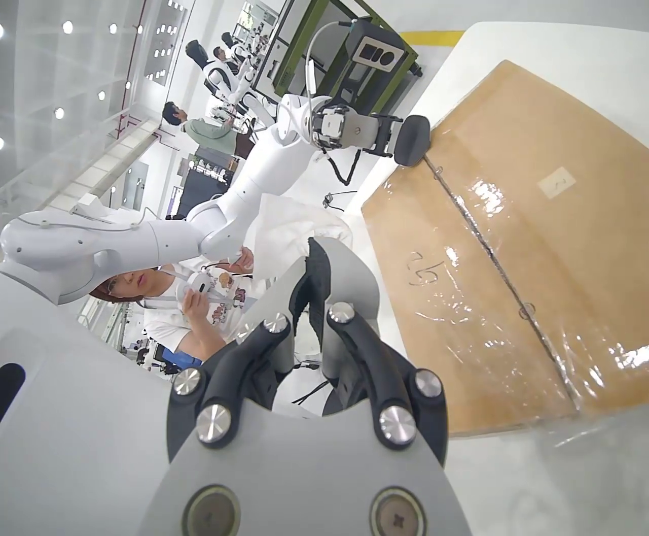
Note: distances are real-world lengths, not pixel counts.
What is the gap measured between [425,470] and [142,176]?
267.35 inches

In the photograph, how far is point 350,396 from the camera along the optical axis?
3.15 inches

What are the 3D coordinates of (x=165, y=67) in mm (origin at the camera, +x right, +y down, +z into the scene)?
(-3299, -4222, 5027)

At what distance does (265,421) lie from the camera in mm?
59

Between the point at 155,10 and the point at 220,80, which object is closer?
the point at 220,80

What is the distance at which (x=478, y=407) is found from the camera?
0.601 ft

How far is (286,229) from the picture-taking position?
0.17 meters

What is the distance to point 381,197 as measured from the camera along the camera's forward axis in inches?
14.15

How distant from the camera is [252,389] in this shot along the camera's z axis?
0.235ft

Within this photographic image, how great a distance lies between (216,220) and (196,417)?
0.50 meters

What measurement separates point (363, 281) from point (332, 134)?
0.25 metres

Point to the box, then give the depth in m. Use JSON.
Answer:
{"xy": [507, 283], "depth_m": 0.185}

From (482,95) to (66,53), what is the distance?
6.19 m

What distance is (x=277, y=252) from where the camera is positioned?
17.0 centimetres

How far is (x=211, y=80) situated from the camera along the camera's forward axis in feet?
7.70

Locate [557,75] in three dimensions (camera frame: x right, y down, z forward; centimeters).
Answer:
(36.6, -27.7, 31.6)

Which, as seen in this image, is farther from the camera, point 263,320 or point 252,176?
point 252,176
